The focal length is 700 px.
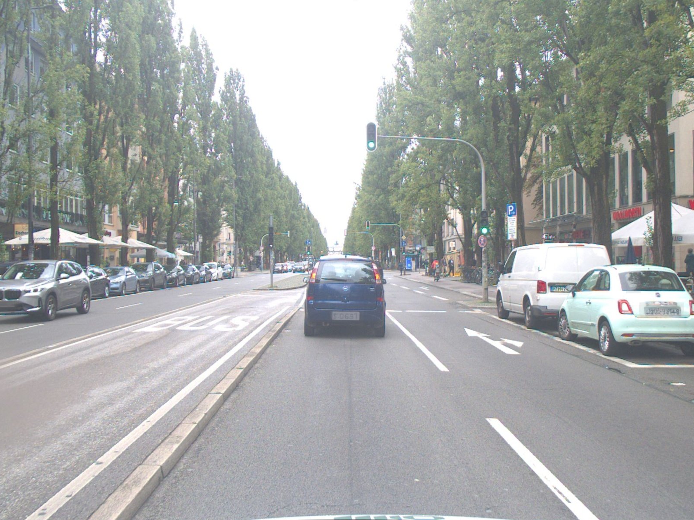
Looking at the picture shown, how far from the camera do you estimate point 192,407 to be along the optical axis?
6808 mm

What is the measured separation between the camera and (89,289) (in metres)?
22.3

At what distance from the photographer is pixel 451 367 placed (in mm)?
10365

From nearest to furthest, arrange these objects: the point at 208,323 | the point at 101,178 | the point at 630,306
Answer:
1. the point at 630,306
2. the point at 208,323
3. the point at 101,178

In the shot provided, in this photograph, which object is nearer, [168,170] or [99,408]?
[99,408]

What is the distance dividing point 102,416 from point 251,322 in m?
9.80

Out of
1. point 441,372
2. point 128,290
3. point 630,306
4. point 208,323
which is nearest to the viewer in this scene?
point 441,372

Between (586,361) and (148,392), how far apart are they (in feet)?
22.6

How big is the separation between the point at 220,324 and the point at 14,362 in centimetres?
586

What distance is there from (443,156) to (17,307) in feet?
106

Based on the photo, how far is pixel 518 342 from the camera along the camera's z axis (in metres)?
13.4

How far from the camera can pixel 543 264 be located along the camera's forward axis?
16.0m

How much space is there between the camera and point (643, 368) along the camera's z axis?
1034cm

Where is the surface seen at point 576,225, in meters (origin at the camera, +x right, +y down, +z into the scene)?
(16.10, -2.31, 49.02)

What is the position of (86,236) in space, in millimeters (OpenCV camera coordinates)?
(-18563, -1593, 49976)

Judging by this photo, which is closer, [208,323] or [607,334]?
[607,334]

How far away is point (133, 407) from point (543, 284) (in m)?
11.2

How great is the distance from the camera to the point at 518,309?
17853mm

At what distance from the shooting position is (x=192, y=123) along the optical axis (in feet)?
236

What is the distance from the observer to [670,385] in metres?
8.89

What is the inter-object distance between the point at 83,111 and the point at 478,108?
89.9 feet

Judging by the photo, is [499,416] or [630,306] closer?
[499,416]

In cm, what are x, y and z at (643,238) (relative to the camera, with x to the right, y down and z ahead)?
(1032, -71, 2434)
